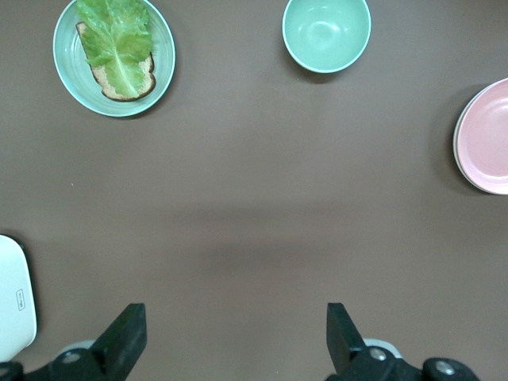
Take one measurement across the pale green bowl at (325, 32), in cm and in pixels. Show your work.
True span ≈ 13.0 cm
Edge pixels: (282, 36), (369, 36)
Span in pixels = 369 − 282 = 87 px
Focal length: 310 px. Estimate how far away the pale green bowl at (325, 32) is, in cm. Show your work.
Distance from the camera = focal length × true span / span in pixels = 310 × 13.0 / 87 = 46.3 cm
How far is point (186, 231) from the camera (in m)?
0.570
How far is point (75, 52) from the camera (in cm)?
51.1
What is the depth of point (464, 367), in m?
0.095
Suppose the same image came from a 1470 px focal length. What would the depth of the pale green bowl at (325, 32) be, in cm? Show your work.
Distance from the camera = focal length × true span / span in pixels = 1470 × 13.0 / 87 = 219.7 cm
